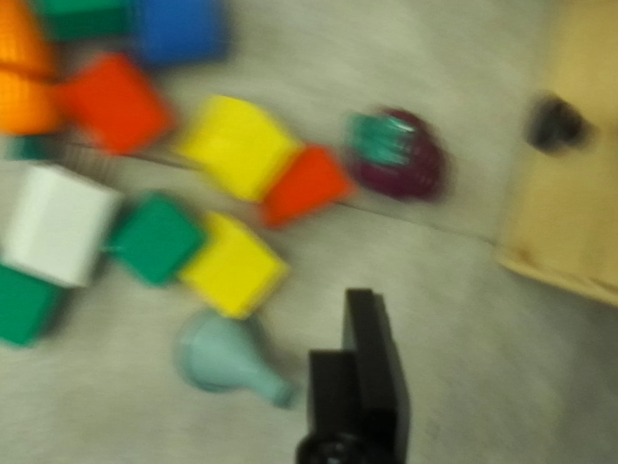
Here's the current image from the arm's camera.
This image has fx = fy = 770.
The yellow block at x=236, y=269 lies, in relation to the orange toy at x=117, y=108, on the right side of it in the image.
In this shot, the vertical image direction of the orange toy at x=117, y=108 with respect to the yellow block at x=236, y=269 is up.
